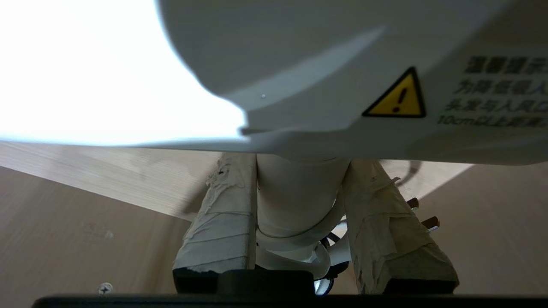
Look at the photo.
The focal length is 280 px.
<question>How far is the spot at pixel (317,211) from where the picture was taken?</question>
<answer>12.2 cm.</answer>
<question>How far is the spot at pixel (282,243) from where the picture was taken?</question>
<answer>13.6 cm.</answer>
